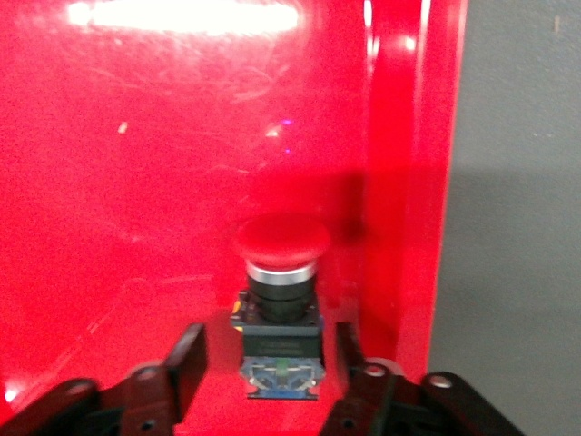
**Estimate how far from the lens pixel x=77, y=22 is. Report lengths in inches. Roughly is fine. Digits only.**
5

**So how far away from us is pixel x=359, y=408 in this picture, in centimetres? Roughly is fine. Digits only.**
9

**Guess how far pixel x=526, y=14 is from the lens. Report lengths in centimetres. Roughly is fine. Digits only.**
13

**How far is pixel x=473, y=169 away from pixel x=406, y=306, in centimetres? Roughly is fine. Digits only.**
7

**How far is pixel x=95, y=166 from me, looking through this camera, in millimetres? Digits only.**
154

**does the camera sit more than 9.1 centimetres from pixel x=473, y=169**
Yes.

